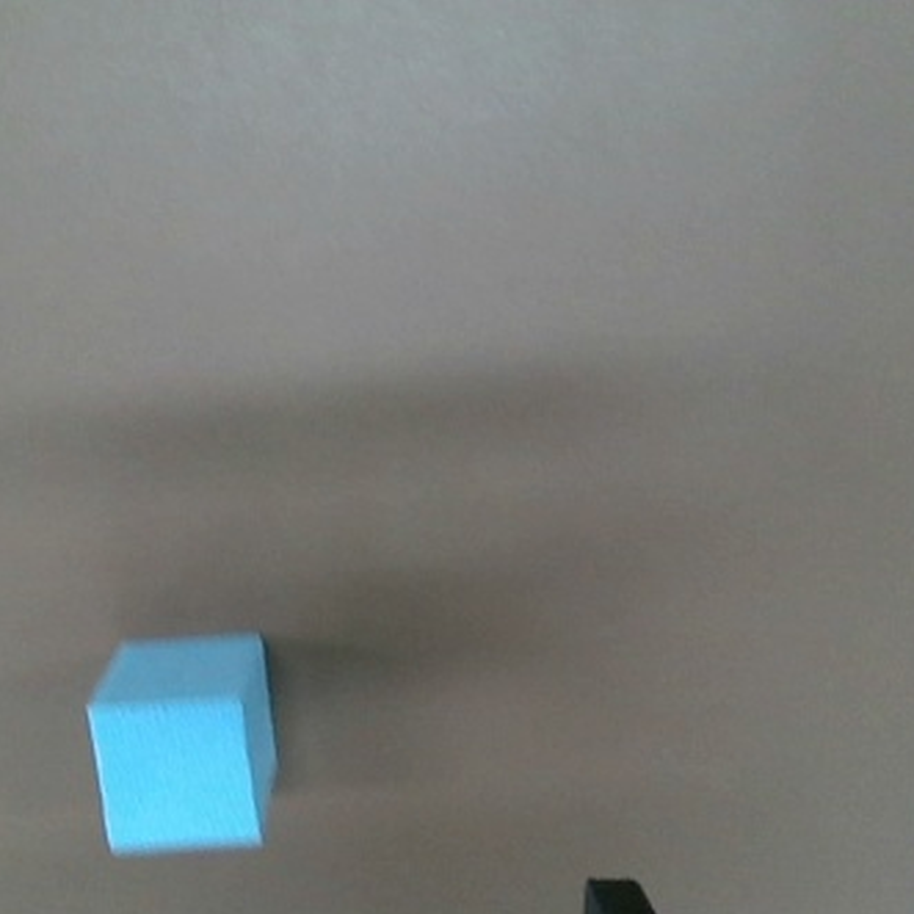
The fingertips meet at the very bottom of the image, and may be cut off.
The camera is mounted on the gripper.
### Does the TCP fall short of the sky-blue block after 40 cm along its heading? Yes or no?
No

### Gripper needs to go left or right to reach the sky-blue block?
Left

